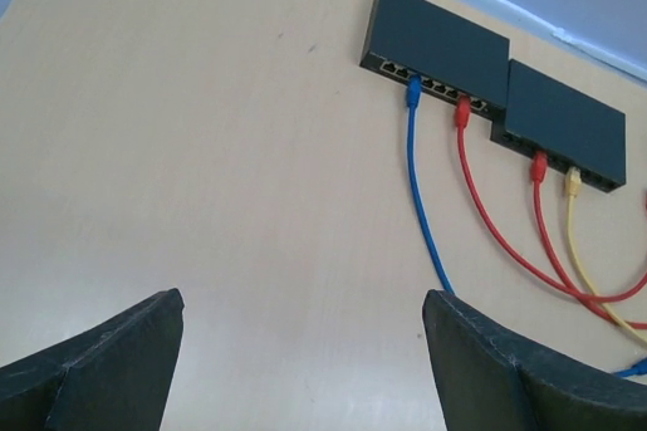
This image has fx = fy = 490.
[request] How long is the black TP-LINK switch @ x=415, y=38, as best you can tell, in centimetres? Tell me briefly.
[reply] close to 15.6 cm
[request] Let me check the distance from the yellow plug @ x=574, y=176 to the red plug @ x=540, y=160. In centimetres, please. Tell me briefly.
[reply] About 4.2 cm, straight-line.
